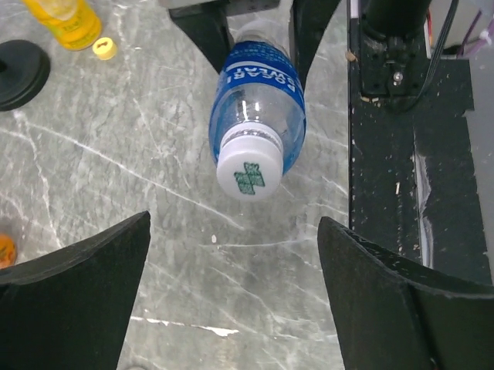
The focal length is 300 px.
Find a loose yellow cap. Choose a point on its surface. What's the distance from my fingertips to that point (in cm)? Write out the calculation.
Where the fingertips would meet: at (233, 222), depth ≈ 14.9 cm
Loose yellow cap: at (104, 48), depth ≈ 41.2 cm
Forward = object depth − fingertip depth = 41.2 − 14.9 = 26.3 cm
Right of the fingertips ≈ -18.9 cm
Down from the fingertips ≈ -20.9 cm
Straight-line distance = √(forward² + right² + down²) = √(26.3² + (-18.9)² + (-20.9)²) = 38.5 cm
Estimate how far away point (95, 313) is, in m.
0.097
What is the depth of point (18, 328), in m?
0.064
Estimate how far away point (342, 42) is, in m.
0.368
